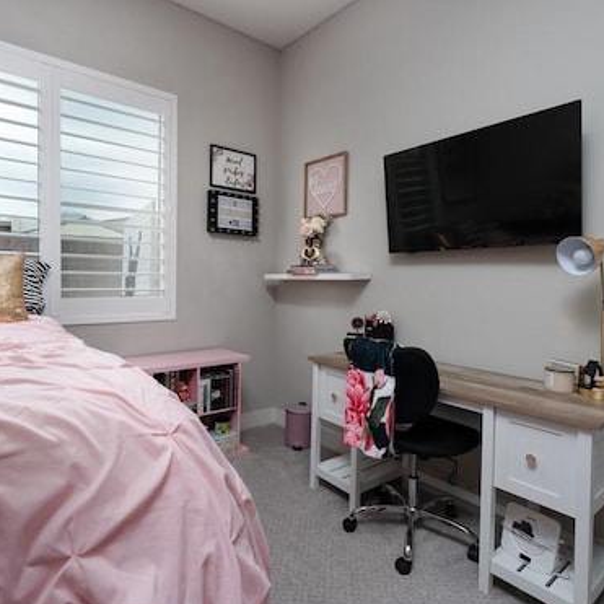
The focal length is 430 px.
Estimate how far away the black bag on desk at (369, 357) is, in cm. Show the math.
Edges: (343, 346), (395, 346)
Real size: about 22.7 cm
Size in pixels = 395 - 343 = 52 px
Depth = focal length * real size / size in pixels = 430 * 22.7 / 52 = 187.7 cm
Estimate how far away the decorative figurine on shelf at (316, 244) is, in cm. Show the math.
Edges: (316, 215), (313, 267)
Real size: about 36.5 cm
Size in pixels = sqrt((316 - 313)^2 + (267 - 215)^2) = 52 px
Depth = focal length * real size / size in pixels = 430 * 36.5 / 52 = 301.8 cm
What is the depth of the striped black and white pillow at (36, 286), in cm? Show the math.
Edges: (38, 257), (30, 315)
Real size: about 31.4 cm
Size in pixels = sqrt((38 - 30)^2 + (315 - 257)^2) = 59 px
Depth = focal length * real size / size in pixels = 430 * 31.4 / 59 = 228.8 cm
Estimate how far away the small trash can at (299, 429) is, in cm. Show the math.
Edges: (298, 402), (298, 450)
Real size: about 32.9 cm
Size in pixels = 450 - 402 = 48 px
Depth = focal length * real size / size in pixels = 430 * 32.9 / 48 = 294.7 cm
